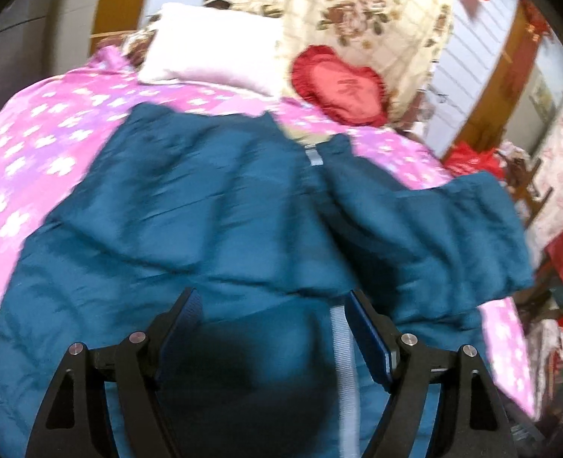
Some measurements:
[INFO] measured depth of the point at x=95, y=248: 13 centimetres
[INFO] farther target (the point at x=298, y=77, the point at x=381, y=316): the point at x=298, y=77
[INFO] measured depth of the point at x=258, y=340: 14 centimetres
